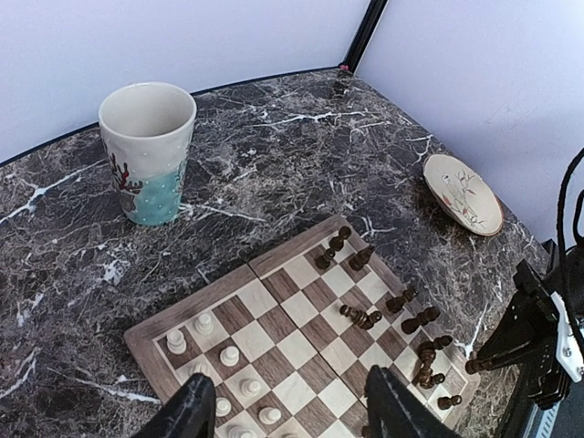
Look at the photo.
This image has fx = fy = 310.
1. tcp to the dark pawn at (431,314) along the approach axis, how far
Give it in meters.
0.158m in the pointing direction.
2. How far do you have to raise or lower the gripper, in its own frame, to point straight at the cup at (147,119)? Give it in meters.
The up/down move of the end effector in its own frame that lines it up with the cup at (147,119) is 0.064m up.
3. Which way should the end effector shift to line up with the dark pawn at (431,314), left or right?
The answer is right.
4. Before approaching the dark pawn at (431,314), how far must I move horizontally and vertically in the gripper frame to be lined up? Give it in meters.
You'd move 0.144m to the right and 0.114m down.
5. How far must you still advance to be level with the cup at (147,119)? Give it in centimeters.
The cup at (147,119) is 25.1cm ahead.
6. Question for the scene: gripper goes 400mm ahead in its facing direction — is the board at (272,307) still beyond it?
No.
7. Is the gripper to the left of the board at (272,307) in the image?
No.
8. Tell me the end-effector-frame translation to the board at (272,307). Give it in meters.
The gripper should go 0.015m to the left, 0.110m down and 0.173m forward.
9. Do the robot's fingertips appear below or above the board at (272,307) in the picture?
The robot's fingertips appear below the board at (272,307) in the picture.
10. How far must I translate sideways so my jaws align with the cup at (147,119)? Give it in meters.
About 0.148m to the left.
